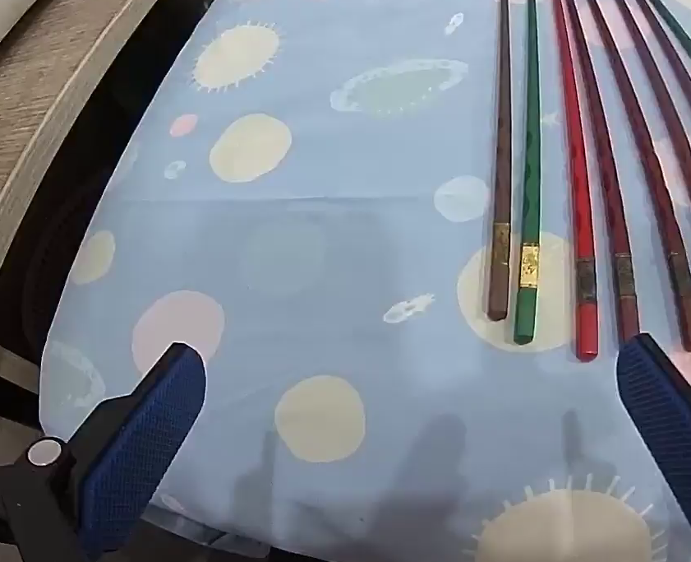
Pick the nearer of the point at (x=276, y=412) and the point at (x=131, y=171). the point at (x=276, y=412)
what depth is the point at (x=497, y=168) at around 21.4 centimeters
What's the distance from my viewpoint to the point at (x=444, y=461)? around 16.8 centimeters
